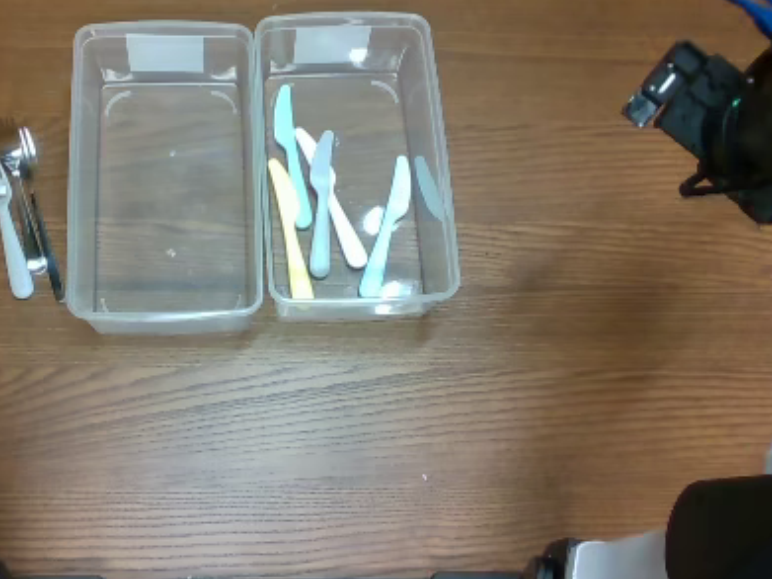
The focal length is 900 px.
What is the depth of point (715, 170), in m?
0.653
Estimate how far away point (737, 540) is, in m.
0.444
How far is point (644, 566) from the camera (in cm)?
58.4
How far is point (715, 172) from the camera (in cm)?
65.6
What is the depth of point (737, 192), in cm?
65.9
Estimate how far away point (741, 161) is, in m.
0.613
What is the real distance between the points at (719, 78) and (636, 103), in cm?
5.8
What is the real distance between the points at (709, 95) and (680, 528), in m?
0.317
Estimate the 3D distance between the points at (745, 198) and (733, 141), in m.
0.075
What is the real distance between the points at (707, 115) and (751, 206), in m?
0.078
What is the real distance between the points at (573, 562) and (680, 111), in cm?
34.6
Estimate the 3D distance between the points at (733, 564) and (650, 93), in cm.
36.1
